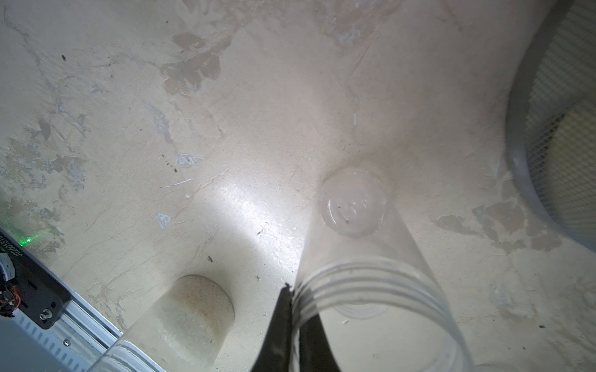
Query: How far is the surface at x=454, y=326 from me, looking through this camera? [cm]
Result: 19.7 cm.
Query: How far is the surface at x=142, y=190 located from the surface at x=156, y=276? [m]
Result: 0.098 m.
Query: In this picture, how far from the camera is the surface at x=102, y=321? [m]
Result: 0.280 m.
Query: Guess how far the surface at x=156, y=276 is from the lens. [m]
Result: 0.245 m.
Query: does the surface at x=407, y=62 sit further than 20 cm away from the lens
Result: Nope.
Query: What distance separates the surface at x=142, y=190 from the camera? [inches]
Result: 8.7 in.
